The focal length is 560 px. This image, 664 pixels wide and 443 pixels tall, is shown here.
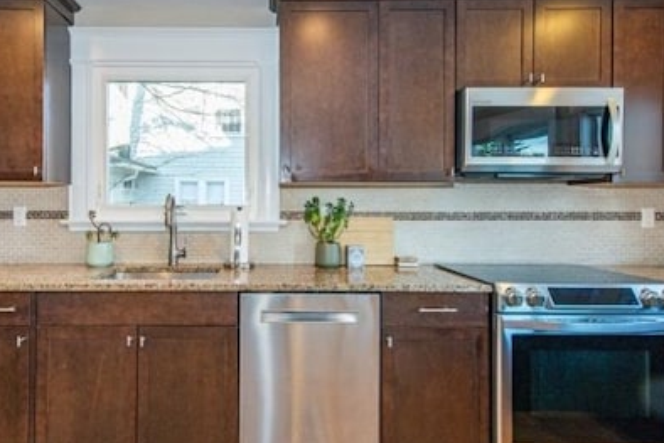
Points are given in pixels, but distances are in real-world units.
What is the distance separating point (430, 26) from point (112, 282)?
1.93 metres

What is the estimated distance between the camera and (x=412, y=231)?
3207 millimetres

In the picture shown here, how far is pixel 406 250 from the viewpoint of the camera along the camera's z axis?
321 cm

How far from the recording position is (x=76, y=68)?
2946 millimetres

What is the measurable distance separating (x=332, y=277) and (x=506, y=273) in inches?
32.5

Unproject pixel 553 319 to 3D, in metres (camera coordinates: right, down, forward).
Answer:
(0.90, 0.40, 2.48)

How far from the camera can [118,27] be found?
117 inches

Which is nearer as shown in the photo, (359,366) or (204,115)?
(359,366)

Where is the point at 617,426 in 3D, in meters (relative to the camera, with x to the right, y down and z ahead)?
(1.18, 0.86, 2.55)

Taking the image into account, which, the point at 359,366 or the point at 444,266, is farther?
the point at 444,266

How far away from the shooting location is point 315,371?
246 centimetres

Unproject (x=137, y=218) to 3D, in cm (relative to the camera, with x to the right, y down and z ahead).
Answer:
(-107, -2, 300)

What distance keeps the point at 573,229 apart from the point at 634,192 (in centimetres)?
38

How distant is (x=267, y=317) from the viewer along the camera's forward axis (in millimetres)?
2430

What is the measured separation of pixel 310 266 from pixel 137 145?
1.18 metres

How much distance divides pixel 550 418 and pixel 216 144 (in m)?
2.07

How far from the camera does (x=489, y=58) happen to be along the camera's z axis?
9.28 feet

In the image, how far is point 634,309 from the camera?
2510 millimetres

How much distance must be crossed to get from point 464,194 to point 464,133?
0.56 m

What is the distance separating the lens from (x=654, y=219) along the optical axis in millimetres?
3333
